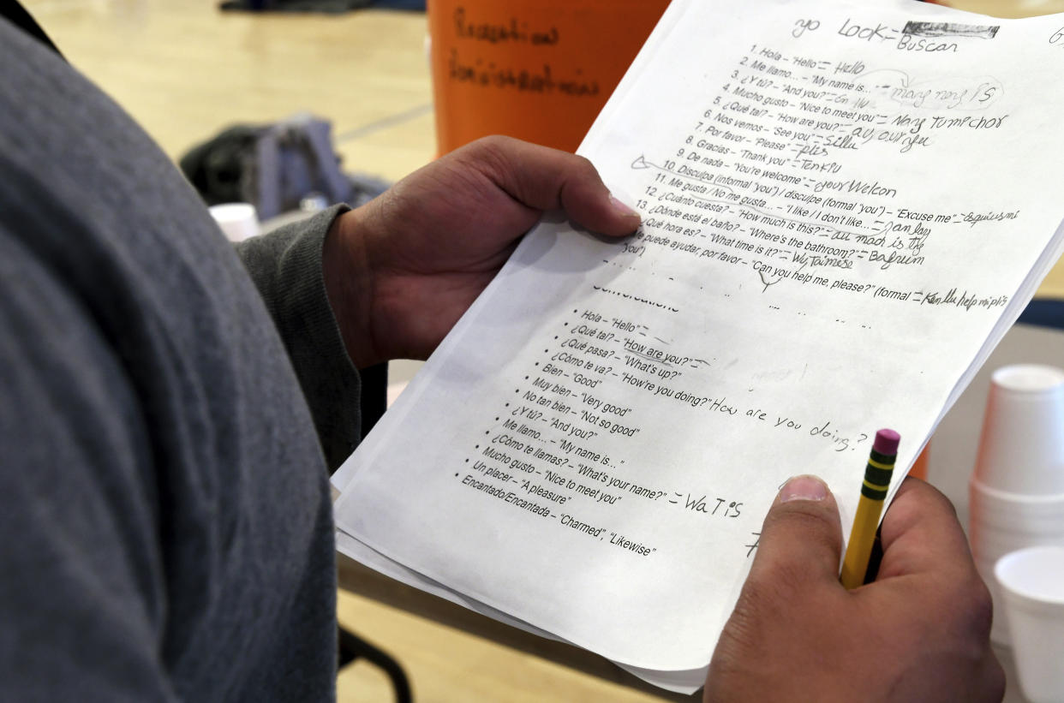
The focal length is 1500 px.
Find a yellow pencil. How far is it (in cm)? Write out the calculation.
Pixel: (869, 506)
Edge pixels: (849, 587), (889, 430)
Apparent span = sqrt((889 - 849)^2 + (587 - 430)^2) = 162 px
Actual span ≈ 5.3 cm
Depth = focal length * actual span / apparent span = 1500 * 5.3 / 162 = 49.1 cm
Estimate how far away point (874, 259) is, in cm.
56.8
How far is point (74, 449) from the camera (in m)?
0.354
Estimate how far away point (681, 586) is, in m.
0.517
